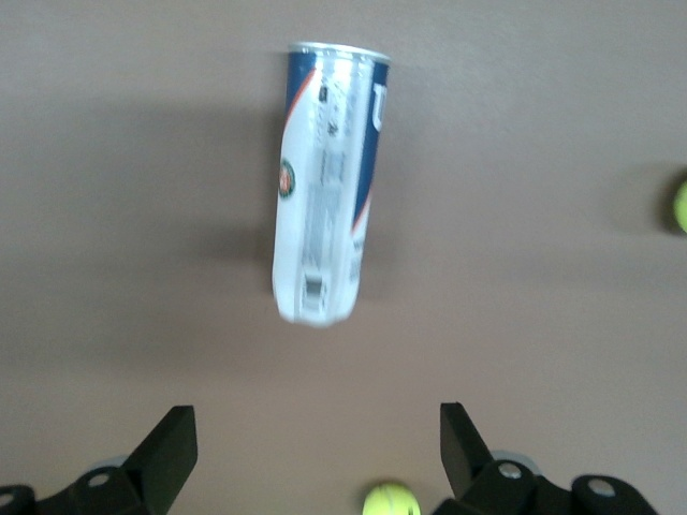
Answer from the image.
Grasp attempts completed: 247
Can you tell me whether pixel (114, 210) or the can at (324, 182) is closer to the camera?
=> The can at (324, 182)
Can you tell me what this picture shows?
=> A blue and white cylindrical container lies on a plain greyish-brown surface, with two yellow-green balls partly in view and black gripper fingers at the bottom.
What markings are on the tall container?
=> It has blue and white areas edged with thin red-orange curves, plus a small round emblem.
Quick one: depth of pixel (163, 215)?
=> 37.4 centimeters
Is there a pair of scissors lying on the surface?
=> No, there are no scissors in view.
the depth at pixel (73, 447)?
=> 47.9 centimeters
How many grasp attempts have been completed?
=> 247 grasp attempts
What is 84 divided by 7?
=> 12
